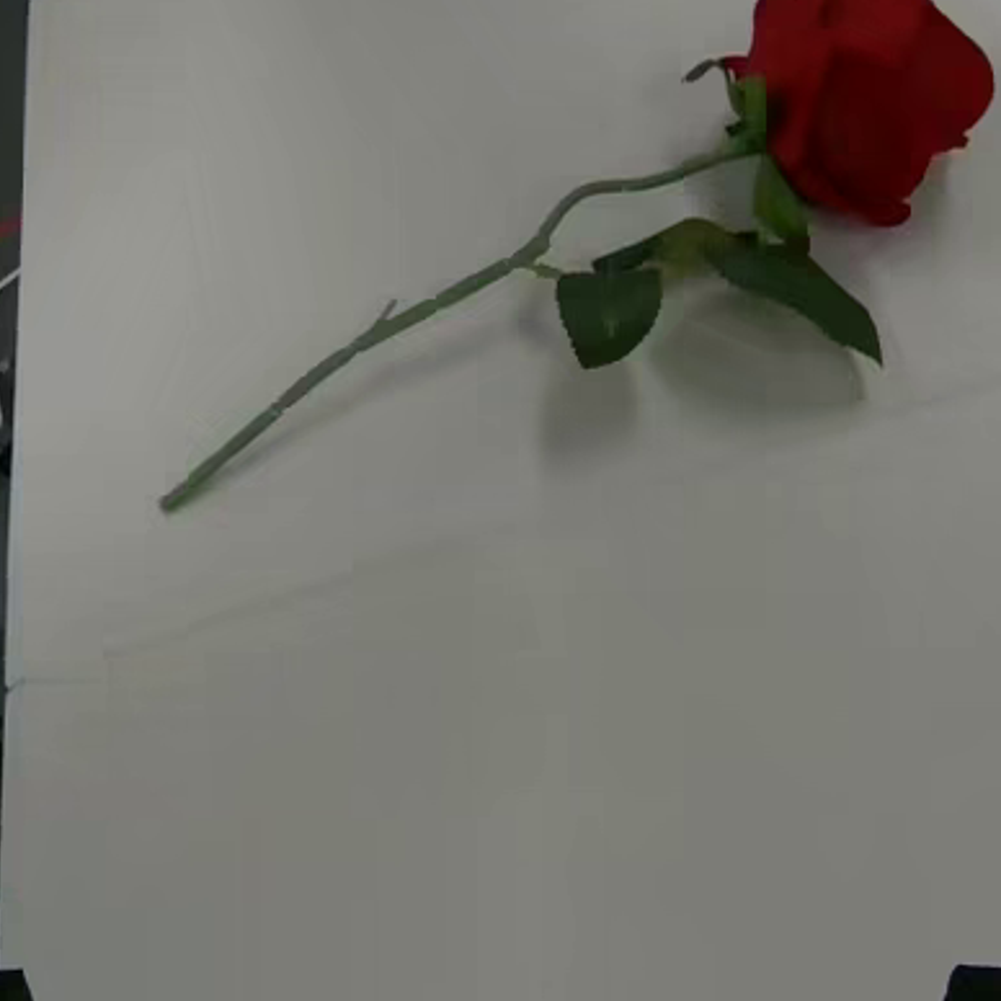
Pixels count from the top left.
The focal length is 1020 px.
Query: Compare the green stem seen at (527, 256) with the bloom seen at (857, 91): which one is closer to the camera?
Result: The bloom.
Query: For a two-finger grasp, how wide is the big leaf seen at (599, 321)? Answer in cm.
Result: ~2.8 cm.
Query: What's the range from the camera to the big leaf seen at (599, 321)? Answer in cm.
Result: ~30.2 cm.
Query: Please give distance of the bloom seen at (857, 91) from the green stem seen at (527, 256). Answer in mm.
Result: ~125 mm.
